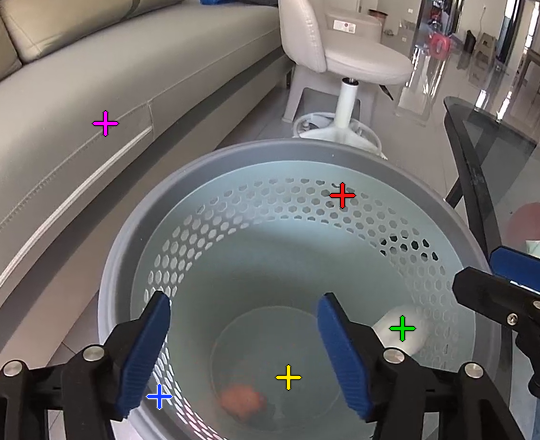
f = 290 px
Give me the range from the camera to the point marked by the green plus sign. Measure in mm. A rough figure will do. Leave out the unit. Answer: 249
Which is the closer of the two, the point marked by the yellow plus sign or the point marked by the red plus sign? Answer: point marked by the red plus sign
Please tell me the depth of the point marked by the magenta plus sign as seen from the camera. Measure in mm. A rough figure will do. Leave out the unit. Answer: 314
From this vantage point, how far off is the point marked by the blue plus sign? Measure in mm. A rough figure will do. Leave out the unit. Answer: 127
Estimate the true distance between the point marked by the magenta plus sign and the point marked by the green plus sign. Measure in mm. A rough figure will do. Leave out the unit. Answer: 410
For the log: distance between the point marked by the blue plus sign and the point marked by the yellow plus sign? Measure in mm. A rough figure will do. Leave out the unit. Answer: 249
